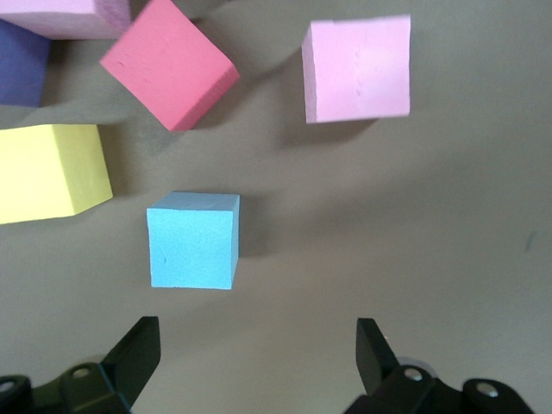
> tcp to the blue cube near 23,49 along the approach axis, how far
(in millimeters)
88 mm.
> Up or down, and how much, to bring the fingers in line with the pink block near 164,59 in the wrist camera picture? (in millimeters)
152 mm up.
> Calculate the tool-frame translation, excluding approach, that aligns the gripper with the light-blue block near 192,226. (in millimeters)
49 mm left; 46 mm up.
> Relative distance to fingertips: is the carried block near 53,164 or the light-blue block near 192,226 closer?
The light-blue block.
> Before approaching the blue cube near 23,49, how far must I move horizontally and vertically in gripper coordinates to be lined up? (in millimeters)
172 mm left; 170 mm up.
